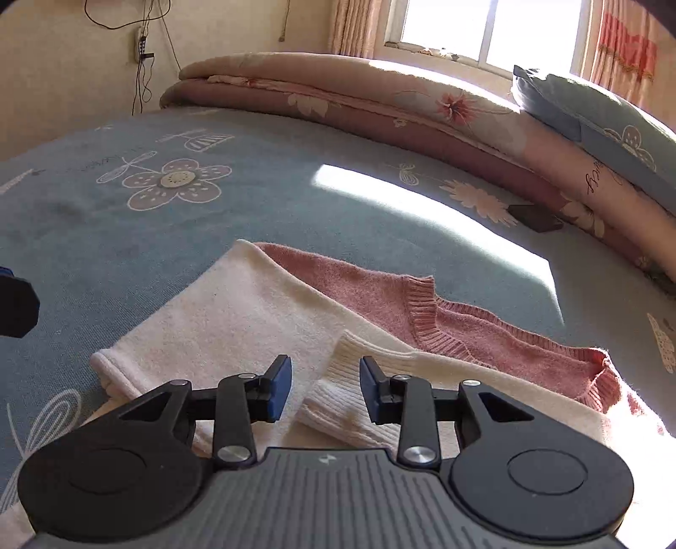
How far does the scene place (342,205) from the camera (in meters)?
0.364

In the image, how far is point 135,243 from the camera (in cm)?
26.0

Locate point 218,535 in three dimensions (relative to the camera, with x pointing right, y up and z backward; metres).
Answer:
(-0.017, -0.038, -0.036)

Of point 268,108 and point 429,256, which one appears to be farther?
point 268,108

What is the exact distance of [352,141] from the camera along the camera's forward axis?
2.079 feet

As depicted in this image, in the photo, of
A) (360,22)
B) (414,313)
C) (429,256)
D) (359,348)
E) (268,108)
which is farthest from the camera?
(360,22)

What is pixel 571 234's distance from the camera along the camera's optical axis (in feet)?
1.555

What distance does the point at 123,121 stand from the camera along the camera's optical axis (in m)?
0.701

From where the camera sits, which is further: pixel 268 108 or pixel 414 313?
pixel 268 108

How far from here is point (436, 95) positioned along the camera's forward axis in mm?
552

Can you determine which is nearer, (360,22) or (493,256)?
(493,256)

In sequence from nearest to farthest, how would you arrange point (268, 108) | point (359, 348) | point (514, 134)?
point (359, 348) → point (514, 134) → point (268, 108)

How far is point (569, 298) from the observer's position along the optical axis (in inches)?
11.63

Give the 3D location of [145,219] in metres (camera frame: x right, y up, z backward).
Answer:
(-0.197, 0.077, -0.294)

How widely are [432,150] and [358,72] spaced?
0.880 feet

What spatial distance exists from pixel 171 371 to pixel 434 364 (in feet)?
0.519

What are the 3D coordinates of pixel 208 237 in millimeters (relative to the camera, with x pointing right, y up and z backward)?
(-113, 50, -280)

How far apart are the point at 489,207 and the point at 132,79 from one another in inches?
65.53

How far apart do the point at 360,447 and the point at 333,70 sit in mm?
819

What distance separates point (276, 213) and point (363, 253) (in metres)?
0.108

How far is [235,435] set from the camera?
0.208 ft

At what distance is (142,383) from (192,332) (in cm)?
4.6

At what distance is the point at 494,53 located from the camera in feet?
4.891
